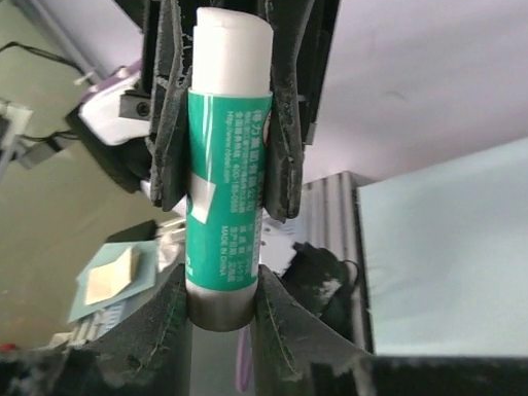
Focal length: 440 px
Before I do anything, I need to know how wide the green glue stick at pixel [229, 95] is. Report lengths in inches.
0.6 inches
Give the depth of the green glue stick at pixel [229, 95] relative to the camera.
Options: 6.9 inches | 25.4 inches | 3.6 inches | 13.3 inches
3.6 inches
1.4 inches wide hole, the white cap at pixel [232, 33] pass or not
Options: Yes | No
Yes
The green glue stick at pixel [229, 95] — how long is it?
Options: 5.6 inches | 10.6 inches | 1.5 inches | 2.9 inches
2.9 inches
